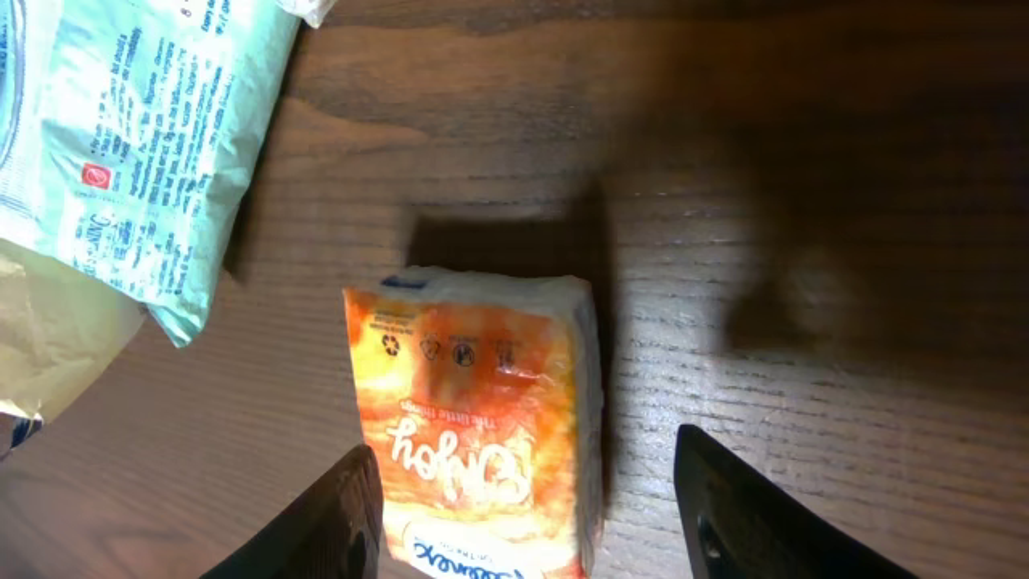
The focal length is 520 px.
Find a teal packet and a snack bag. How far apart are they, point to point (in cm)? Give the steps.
Teal packet: pixel (140, 79), depth ≈ 11.1 cm
Snack bag: pixel (473, 343), depth ≈ 9.7 cm
Offset in the image plane ≈ 9.1 cm
Depth offset = 11.1 - 9.7 = 1.4 cm
Total distance = sqrt(offset in the image plane^2 + depth offset^2) = sqrt(9.1^2 + 1.4^2) = 9.2 cm
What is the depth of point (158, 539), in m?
0.267
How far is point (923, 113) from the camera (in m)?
0.079
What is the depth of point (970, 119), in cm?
7.7
